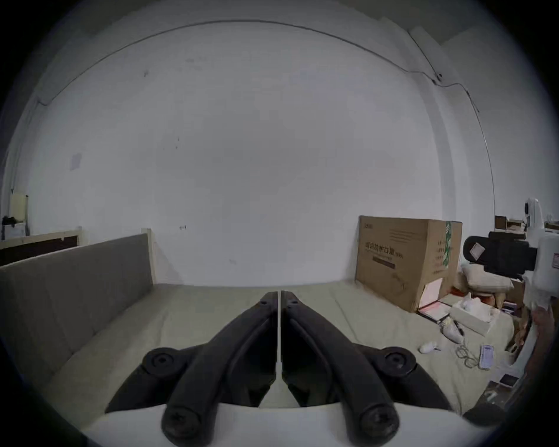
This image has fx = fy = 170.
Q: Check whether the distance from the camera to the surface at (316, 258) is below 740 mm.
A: no
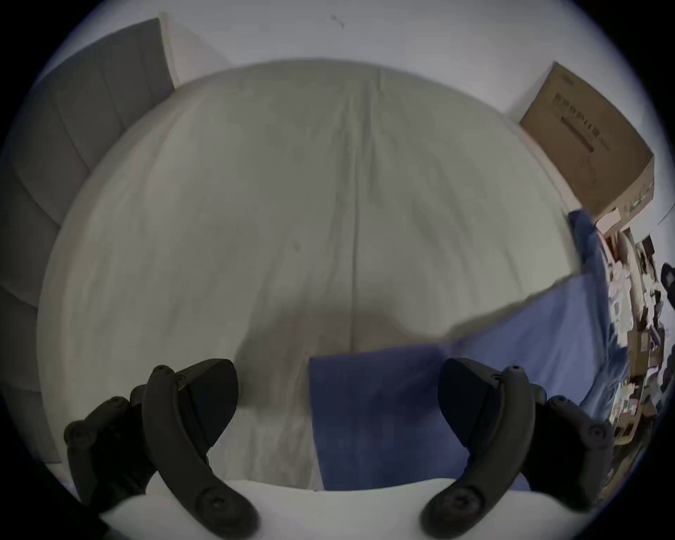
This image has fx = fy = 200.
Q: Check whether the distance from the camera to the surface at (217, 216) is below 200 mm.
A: yes
